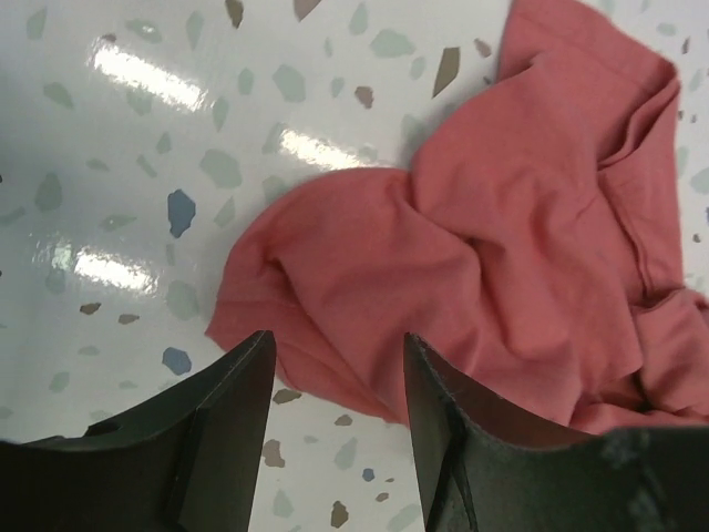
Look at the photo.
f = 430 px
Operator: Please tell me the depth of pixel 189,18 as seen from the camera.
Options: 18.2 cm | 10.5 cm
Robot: 18.2 cm
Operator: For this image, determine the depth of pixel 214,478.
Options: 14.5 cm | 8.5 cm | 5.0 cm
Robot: 8.5 cm
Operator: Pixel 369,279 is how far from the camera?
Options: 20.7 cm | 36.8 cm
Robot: 20.7 cm
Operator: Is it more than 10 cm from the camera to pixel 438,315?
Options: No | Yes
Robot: Yes
